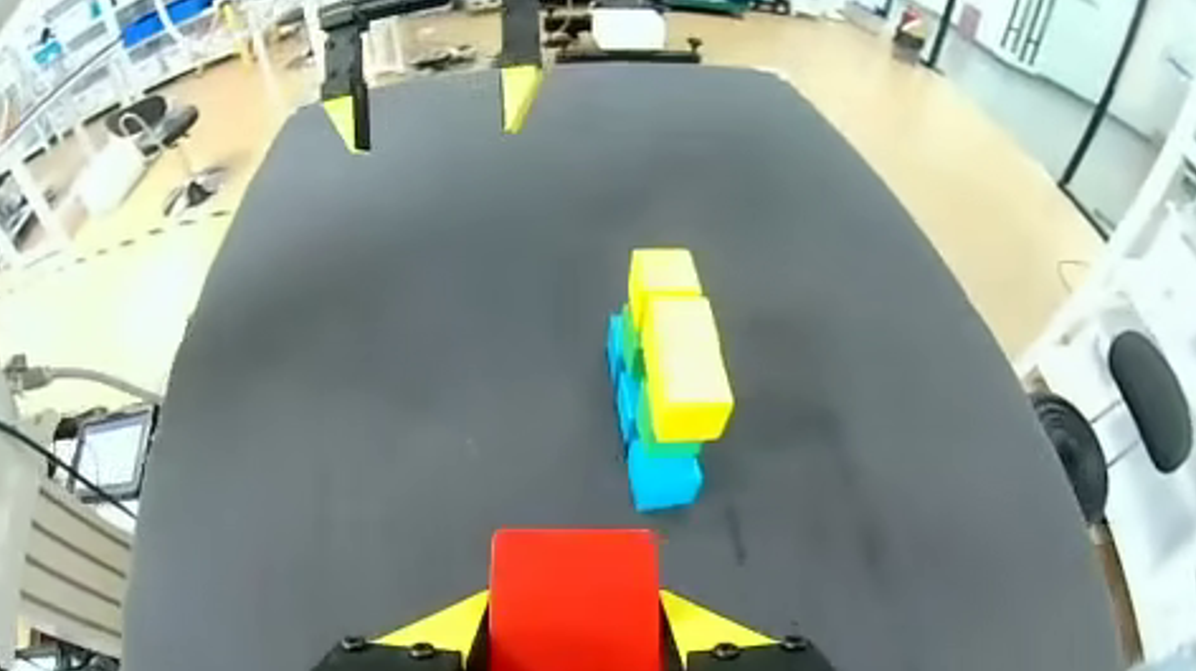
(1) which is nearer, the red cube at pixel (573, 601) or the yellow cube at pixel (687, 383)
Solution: The red cube is closer to the camera.
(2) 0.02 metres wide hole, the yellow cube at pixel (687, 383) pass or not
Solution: No
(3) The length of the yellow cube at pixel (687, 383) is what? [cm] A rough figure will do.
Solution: Approximately 7 centimetres.
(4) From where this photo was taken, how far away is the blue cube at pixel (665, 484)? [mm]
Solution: That's 265 millimetres.
